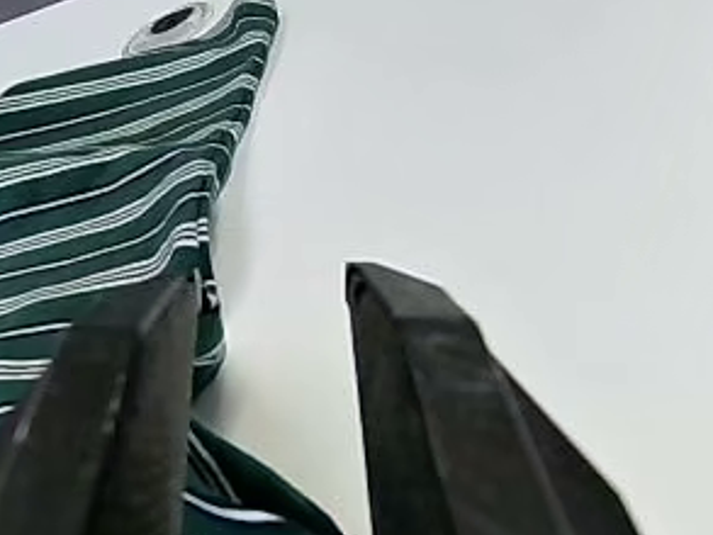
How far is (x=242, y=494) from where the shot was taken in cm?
16.1

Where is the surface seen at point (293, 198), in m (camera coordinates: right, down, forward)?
(-0.021, -0.023, 0.240)

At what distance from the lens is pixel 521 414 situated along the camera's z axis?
0.070 meters

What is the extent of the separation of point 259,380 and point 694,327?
0.104 metres

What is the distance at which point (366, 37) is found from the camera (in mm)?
294

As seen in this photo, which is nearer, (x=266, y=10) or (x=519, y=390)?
(x=519, y=390)

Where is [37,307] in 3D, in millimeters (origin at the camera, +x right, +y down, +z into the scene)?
(-109, 14, 247)

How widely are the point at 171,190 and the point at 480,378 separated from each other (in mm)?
211

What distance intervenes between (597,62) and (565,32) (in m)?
0.023

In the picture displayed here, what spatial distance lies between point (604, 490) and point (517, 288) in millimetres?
124

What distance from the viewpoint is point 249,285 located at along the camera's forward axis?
0.727ft

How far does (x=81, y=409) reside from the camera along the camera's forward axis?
67 mm

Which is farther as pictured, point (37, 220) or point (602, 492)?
point (37, 220)

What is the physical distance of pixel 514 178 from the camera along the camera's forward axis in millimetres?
213

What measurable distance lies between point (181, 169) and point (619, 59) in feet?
0.508

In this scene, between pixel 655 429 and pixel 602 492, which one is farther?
pixel 655 429

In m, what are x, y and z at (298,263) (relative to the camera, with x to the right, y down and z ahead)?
(-0.018, -0.001, 0.222)

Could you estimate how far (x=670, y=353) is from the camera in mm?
164

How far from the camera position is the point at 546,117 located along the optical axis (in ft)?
0.741

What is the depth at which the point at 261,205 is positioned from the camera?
0.243m

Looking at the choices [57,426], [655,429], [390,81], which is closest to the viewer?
[57,426]

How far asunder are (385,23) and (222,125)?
8.0 centimetres

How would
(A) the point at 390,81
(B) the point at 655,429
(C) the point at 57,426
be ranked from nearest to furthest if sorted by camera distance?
(C) the point at 57,426 → (B) the point at 655,429 → (A) the point at 390,81
